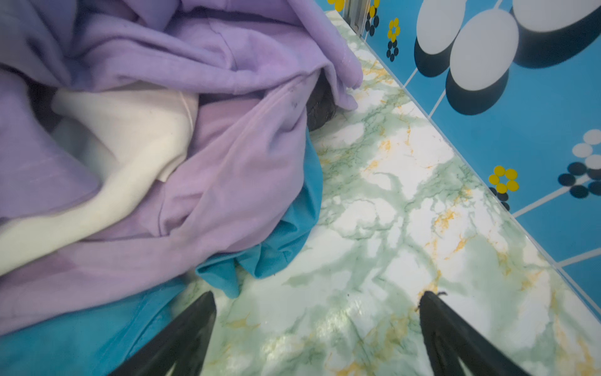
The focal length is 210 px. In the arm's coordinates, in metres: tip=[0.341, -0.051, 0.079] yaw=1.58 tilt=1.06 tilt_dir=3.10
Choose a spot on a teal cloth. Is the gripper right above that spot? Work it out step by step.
Teal cloth: pixel (270, 256)
Where the gripper would land: (307, 313)
Error right in the image ≈ -0.029 m
Error up in the image ≈ 0.034 m
Image right, in the arm's axes = (cos(yaw), sin(yaw)) = (cos(1.58), sin(1.58)) = (-0.009, 1.000)
Image up, in the arm's axes = (-sin(yaw), cos(yaw)) = (-1.000, -0.009)
Move = error right * image right + error up * image up = -0.029 * (-0.009, 1.000) + 0.034 * (-1.000, -0.009) = (-0.034, -0.029) m
New position = tip + move = (0.341, -0.051) + (-0.034, -0.029) = (0.307, -0.080) m
Distance to move = sqrt((-0.034)^2 + (-0.029)^2) = 0.045 m
Lined up (within 0.02 m)? 0.045 >= 0.02, so no
